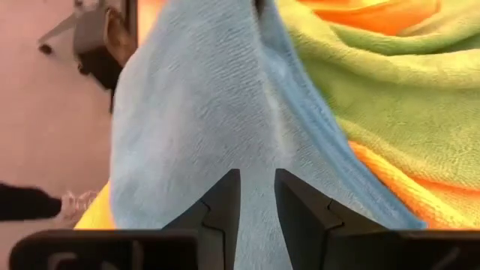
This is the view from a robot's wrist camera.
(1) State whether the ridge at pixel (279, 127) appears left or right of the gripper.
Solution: right
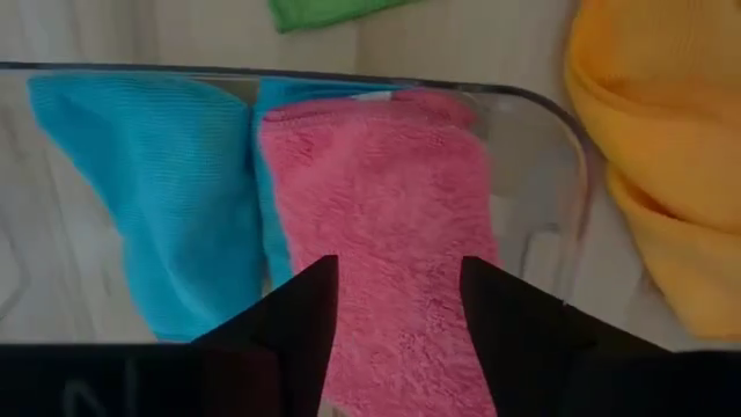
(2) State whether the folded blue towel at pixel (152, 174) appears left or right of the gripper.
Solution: left
